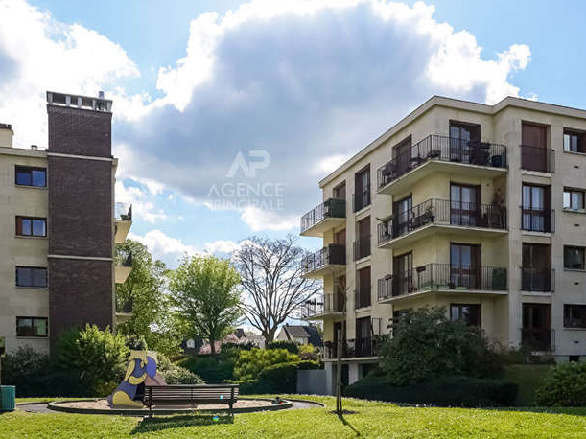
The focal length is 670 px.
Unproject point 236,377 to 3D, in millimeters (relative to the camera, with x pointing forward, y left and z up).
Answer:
(41581, 3508, -9594)

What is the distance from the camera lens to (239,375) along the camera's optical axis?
40.9 meters

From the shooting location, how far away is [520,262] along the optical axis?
101 ft

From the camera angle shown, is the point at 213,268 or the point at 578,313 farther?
the point at 213,268

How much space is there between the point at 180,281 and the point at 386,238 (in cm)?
2928

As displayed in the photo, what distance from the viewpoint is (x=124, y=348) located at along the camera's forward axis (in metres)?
29.4

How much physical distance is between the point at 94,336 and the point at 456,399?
15.2 m

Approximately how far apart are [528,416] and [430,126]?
62.6ft

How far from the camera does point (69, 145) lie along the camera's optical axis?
34319 mm

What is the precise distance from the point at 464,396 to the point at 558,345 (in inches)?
373

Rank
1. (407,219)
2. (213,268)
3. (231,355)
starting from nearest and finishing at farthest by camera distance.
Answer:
1. (407,219)
2. (231,355)
3. (213,268)

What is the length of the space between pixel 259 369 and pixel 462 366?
16.7 m

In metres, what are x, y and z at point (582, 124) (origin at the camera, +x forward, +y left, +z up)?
(32.65, -13.61, 4.55)

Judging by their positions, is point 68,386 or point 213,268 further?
point 213,268

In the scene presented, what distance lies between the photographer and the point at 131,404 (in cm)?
1860

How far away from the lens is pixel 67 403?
20.6 metres

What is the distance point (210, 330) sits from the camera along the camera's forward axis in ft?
196

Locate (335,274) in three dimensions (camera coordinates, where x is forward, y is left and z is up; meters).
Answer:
(43.13, -2.61, -3.44)

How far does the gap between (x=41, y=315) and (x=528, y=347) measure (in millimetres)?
23188

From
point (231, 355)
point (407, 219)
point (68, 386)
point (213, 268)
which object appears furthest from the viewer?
point (213, 268)

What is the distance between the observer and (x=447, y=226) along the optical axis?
96.8ft

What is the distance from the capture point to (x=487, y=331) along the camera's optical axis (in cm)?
3116
